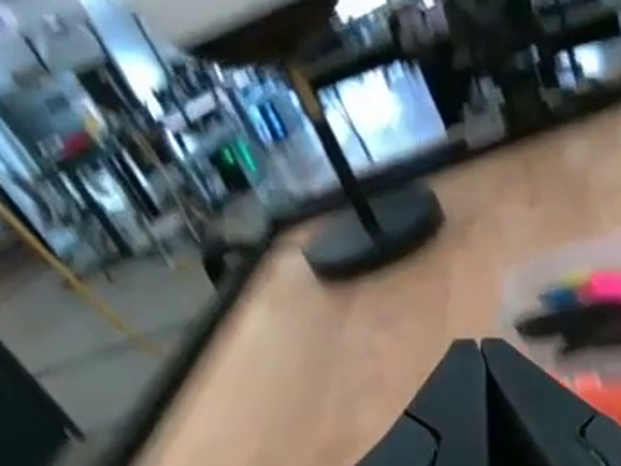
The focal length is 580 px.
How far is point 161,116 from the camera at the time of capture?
4.349m

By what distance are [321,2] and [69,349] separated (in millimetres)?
3499

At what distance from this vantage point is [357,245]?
57.5 centimetres

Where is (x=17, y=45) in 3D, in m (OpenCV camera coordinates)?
(-1.976, -1.284, 4.498)

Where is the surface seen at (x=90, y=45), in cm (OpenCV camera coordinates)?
(-151.7, -132.3, 453.7)

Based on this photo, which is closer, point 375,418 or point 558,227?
point 375,418

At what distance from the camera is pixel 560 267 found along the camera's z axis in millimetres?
370

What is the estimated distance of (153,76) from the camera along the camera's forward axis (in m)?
4.420

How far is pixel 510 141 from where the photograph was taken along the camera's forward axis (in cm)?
69.5

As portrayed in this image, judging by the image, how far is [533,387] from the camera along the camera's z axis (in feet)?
0.258

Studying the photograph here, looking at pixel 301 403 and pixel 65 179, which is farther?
pixel 65 179

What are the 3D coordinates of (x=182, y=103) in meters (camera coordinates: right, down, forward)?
(-0.879, -0.922, 4.444)

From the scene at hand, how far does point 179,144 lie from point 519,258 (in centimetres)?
412.4

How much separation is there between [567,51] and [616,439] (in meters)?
0.950

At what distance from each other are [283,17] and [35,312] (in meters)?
4.777

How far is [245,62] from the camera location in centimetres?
52.0

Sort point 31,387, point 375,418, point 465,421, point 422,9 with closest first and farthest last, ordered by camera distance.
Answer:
point 465,421 → point 375,418 → point 422,9 → point 31,387

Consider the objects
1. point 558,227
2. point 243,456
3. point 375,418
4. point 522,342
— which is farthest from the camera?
point 558,227

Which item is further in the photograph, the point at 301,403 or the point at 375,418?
the point at 301,403

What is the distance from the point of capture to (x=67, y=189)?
4.382m

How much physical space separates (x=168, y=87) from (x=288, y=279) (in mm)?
4053

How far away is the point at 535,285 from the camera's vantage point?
14.65 inches

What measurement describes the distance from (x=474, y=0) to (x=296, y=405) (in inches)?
14.45
